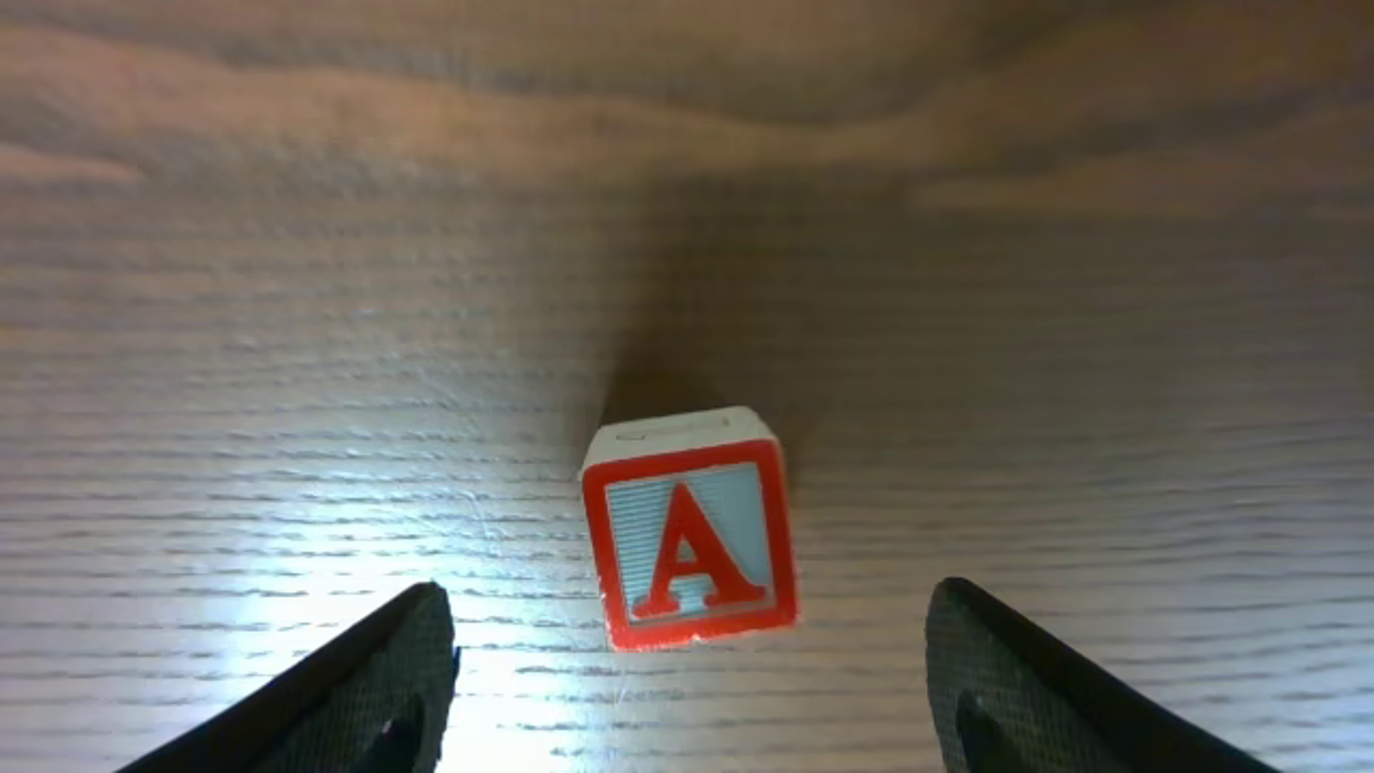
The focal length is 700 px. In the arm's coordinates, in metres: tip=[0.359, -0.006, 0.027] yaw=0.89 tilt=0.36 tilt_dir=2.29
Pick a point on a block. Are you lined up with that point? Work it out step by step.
Block: at (683, 479)
Where the gripper would land: (676, 613)
Offset right in the image ≈ 0.001 m
Offset up in the image ≈ 0.020 m
Image right, in the arm's axes = (cos(yaw), sin(yaw)) = (cos(0.89), sin(0.89)) = (0.629, 0.777)
Image up, in the arm's axes = (-sin(yaw), cos(yaw)) = (-0.777, 0.629)
Move = offset right · image right + offset up · image up = 0.001 · (0.629, 0.777) + 0.020 · (-0.777, 0.629) = (-0.015, 0.013) m
Target = tip + move = (0.359, -0.006) + (-0.015, 0.013) = (0.344, 0.007) m
Distance to move = √((-0.015)² + 0.013²) = 0.01985 m
Lined up (within 0.02 m)? 0.01985 < 0.02, so yes
